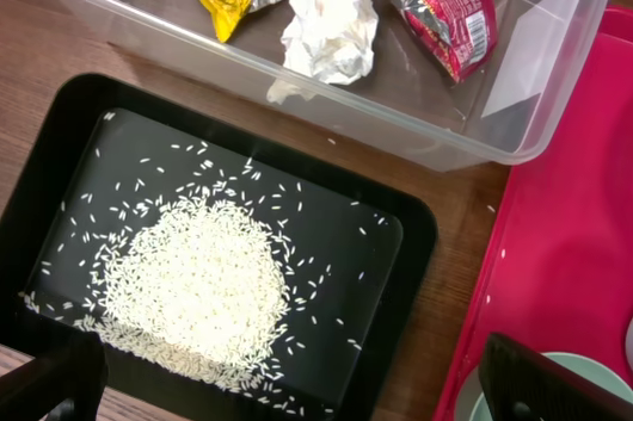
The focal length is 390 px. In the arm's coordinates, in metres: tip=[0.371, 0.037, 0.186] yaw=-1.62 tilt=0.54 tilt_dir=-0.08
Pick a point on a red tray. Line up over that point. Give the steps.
Red tray: at (576, 266)
Where the gripper would land: (289, 283)
Offset right in the picture ≈ 0.220 m
Offset up in the picture ≈ 0.014 m
Picture right, in the arm's axes = (cos(yaw), sin(yaw)) = (cos(-1.62), sin(-1.62)) = (-0.049, -0.999)
Picture up, in the arm's axes = (-sin(yaw), cos(yaw)) = (0.999, -0.049)
Move = offset right · picture right + offset up · picture up = 0.220 · (-0.049, -0.999) + 0.014 · (0.999, -0.049) = (0.003, -0.220) m
Goal = tip + move = (0.371, 0.037) + (0.003, -0.220) = (0.374, -0.183) m
Length of the move = √(0.003² + (-0.220)²) = 0.220 m
Lined up before the move (within 0.02 m)? 0.220 ≥ 0.02, so no
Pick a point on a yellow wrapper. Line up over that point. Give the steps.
Yellow wrapper: at (231, 17)
Where the gripper would land: (289, 283)
Offset right in the picture ≈ -0.045 m
Offset up in the picture ≈ 0.195 m
Picture right, in the arm's axes = (cos(yaw), sin(yaw)) = (cos(-1.62), sin(-1.62)) = (-0.049, -0.999)
Picture up, in the arm's axes = (-sin(yaw), cos(yaw)) = (0.999, -0.049)
Move = offset right · picture right + offset up · picture up = -0.045 · (-0.049, -0.999) + 0.195 · (0.999, -0.049) = (0.197, 0.035) m
Goal = tip + move = (0.371, 0.037) + (0.197, 0.035) = (0.568, 0.072) m
Length of the move = √(0.197² + 0.035²) = 0.200 m
Lined up before the move (within 0.02 m)? 0.200 ≥ 0.02, so no
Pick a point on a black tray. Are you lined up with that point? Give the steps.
Black tray: at (90, 148)
Where the gripper would land: (289, 283)
Offset right in the picture ≈ -0.148 m
Offset up in the picture ≈ 0.099 m
Picture right, in the arm's axes = (cos(yaw), sin(yaw)) = (cos(-1.62), sin(-1.62)) = (-0.049, -0.999)
Picture up, in the arm's axes = (-sin(yaw), cos(yaw)) = (0.999, -0.049)
Move = offset right · picture right + offset up · picture up = -0.148 · (-0.049, -0.999) + 0.099 · (0.999, -0.049) = (0.106, 0.143) m
Goal = tip + move = (0.371, 0.037) + (0.106, 0.143) = (0.477, 0.180) m
Length of the move = √(0.106² + 0.143²) = 0.178 m
Lined up (within 0.02 m)? 0.178 ≥ 0.02, so no
